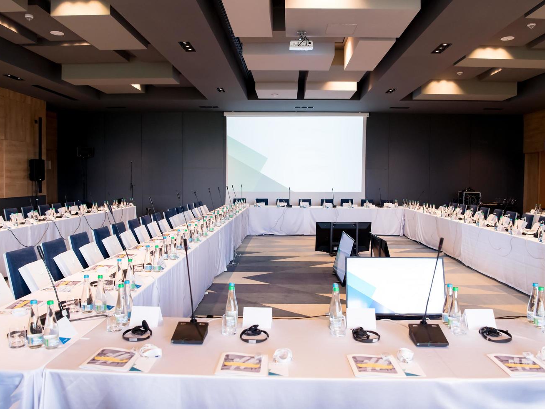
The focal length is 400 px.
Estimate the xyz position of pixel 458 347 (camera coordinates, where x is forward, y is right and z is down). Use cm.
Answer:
(176, 83, 63)

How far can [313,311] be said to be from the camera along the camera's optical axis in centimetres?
419

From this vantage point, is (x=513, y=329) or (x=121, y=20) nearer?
(x=513, y=329)

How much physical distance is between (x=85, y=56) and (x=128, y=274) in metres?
6.65

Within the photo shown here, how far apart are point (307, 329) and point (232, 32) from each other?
5709 millimetres

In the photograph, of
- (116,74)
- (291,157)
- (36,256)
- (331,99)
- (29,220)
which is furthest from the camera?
(291,157)

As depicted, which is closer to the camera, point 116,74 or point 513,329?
point 513,329

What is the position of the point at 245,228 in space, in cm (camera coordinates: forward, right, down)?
(924, -63, 57)

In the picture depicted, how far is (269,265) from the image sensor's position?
643 cm

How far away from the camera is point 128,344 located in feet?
5.76

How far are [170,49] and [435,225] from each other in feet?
19.1

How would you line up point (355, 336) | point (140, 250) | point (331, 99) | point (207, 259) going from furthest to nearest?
point (331, 99)
point (207, 259)
point (140, 250)
point (355, 336)

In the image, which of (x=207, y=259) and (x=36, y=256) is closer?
(x=36, y=256)

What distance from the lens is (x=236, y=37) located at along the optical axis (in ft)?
22.6

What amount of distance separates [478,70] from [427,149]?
152 inches

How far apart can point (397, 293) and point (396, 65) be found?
5.67 metres

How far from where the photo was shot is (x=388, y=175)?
1226cm

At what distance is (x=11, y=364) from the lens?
1.53 m

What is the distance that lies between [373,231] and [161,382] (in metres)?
8.82

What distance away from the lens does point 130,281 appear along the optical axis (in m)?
2.69

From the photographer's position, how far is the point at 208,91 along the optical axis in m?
9.22

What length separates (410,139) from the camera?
12136 millimetres

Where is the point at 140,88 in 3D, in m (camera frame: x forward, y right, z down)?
(9.88, -3.28, -2.89)
